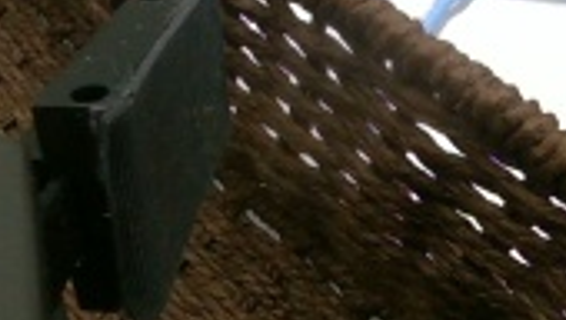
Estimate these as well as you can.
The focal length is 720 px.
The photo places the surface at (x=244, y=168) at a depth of 8.9 in.
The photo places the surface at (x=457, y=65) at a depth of 5.0 in.
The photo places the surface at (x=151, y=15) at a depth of 3.9 in.
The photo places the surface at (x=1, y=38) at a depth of 10.9 in.
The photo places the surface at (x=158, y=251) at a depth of 3.6 in.
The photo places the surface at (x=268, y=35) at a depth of 6.7 in.
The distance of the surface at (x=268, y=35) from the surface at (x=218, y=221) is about 3.4 in.
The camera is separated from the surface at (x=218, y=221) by 9.4 in.
